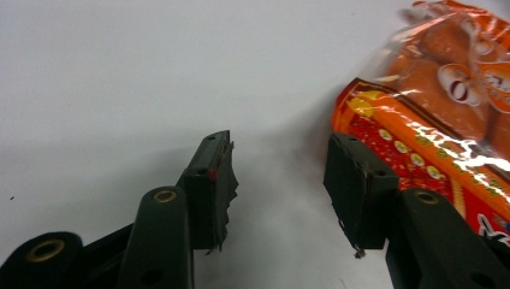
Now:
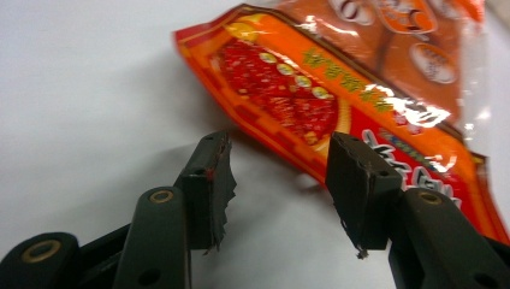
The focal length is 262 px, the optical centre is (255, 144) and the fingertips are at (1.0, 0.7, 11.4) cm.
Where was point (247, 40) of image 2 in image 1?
[365, 116]
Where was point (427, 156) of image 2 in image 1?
out of view
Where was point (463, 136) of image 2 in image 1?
out of view
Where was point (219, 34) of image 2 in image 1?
[346, 110]
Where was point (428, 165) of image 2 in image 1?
out of view
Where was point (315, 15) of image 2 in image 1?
[427, 94]
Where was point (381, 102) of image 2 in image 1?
[493, 186]
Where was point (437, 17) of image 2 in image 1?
out of view
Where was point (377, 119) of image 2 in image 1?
[490, 203]
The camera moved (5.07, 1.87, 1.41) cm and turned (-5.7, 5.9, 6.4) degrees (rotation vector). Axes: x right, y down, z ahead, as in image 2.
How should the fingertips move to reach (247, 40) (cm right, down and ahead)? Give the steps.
Match in image 1: (365, 116)
Lens distortion: small
Corrected for the turn = (365, 116) rotated by (5.7, -5.9, -6.4) degrees = (331, 80)
Disparity in x = 331 - 247 = 84 px
Pixels from centre = 331 - 255 = 76 px
Depth = (focal length · move right - pixels from centre · move ahead) / disparity = (262 · 5.07 - 76 · 1.41) / 84 = (1328.34 - 107.16) / 84 = 1221.18 / 84 = 14.5 cm
Right of the camera = (x - centre x) · depth / focal length = (247 - 255) · 14.5 / 262 = -0.4 cm
Down from the camera = (y - centre y) · depth / focal length = (40 - 144) · 14.5 / 262 = -5.8 cm
Offset = (right, down, depth) - fingertips = (-0.4, -5.8, 14.5) - (1.0, 0.7, 11.4) = (-1.4, -6.5, 3.1) cm
Between the fingers? no
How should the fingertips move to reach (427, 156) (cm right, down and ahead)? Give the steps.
Match in image 1: out of view, so can't triangulate
Depth by eye ≈ 15.2 cm
Right of the camera = (x - centre x) · depth / focal length = (427 - 255) · 15.2 / 262 = 10.0 cm
Down from the camera = (y - centre y) · depth / focal length = (156 - 144) · 15.2 / 262 = 0.7 cm
Offset = (right, down, depth) - fingertips = (10.0, 0.7, 15.2) - (1.0, 0.7, 11.4) = (9.0, 0.0, 3.8) cm
Between the fingers? no
